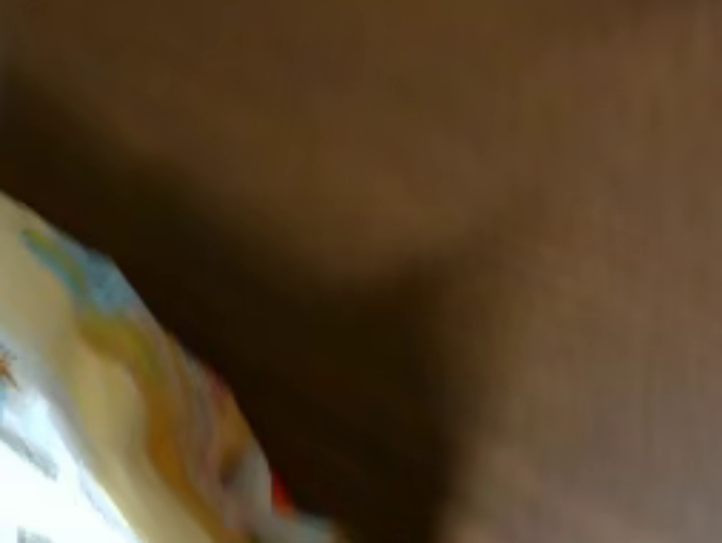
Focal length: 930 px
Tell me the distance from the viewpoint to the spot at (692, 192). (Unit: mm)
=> 179 mm
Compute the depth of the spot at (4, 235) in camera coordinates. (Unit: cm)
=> 17.5 cm
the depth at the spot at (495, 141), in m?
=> 0.188 m
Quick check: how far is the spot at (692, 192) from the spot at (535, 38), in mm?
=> 40 mm
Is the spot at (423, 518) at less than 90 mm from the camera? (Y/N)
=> N
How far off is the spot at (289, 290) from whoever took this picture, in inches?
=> 8.2 in
